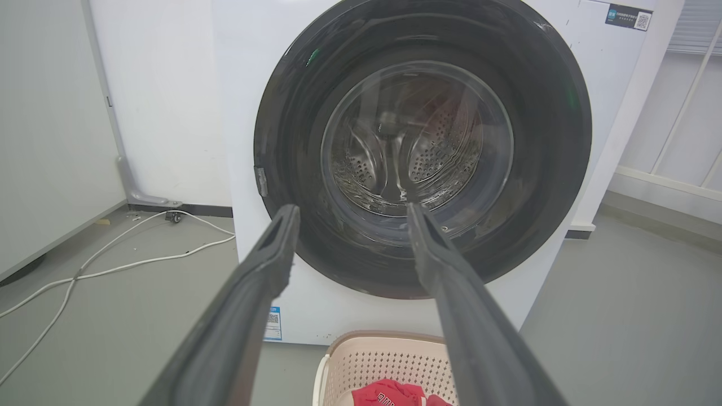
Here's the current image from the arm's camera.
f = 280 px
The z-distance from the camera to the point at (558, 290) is 89.5 centimeters.
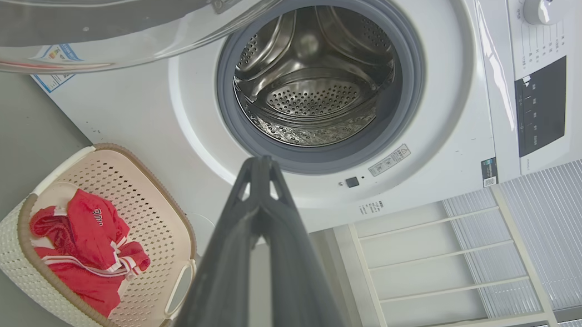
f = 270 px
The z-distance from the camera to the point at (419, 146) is 51.7 centimeters.
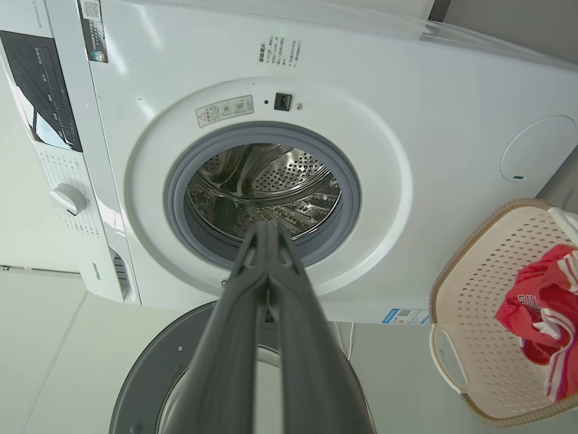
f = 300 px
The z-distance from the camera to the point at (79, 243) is 53.1 centimeters.
